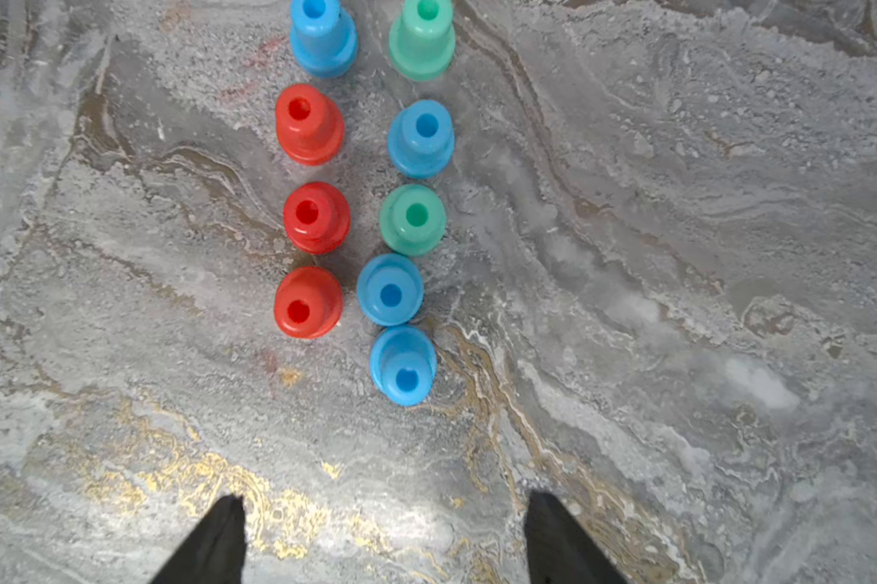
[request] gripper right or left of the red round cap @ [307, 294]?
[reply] right
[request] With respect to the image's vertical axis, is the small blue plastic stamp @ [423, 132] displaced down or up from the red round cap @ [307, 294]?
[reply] up
